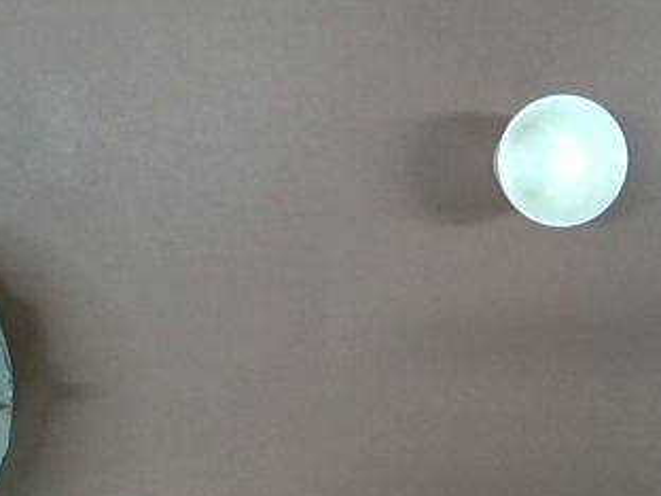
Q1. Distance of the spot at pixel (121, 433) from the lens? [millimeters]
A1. roughly 587mm

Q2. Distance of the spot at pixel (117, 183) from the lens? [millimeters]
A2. roughly 570mm

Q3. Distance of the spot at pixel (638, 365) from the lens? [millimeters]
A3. roughly 566mm

